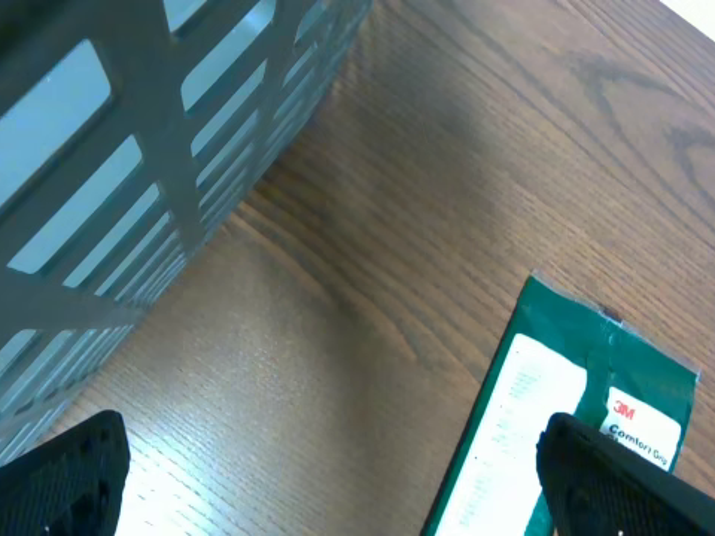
The camera sees the spot at 316,340 at a depth of 0.29 m.
The camera is separated from the spot at 310,347 by 0.28 m.
Going straight from the spot at 310,347 to the spot at 195,408 covers 0.07 m.
Between the spot at 368,76 and the spot at 195,408, the more distant from the lens is the spot at 368,76.
With the spot at 337,389 set to zero depth, the spot at 548,136 sits at 0.07 m.
The estimated depth of the spot at 207,468 from the camera is 0.26 m.
